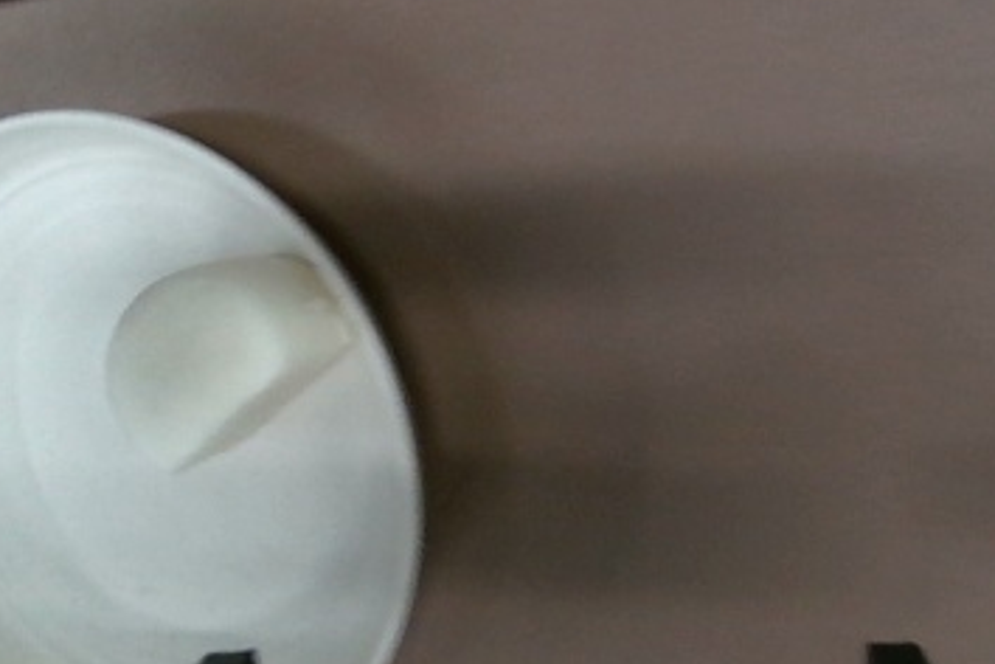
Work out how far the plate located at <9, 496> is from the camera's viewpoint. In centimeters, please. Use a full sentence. In this image, the depth of the plate located at <9, 496> is roughly 33.6 centimeters.
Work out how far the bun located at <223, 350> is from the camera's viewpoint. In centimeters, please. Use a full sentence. In this image, the depth of the bun located at <223, 350> is roughly 30.1 centimeters.
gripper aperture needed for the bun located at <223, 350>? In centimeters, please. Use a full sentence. The true width of the bun located at <223, 350> is 4.8 centimeters.
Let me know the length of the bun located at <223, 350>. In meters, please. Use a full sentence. From one end to the other, the bun located at <223, 350> is roughly 0.067 meters.
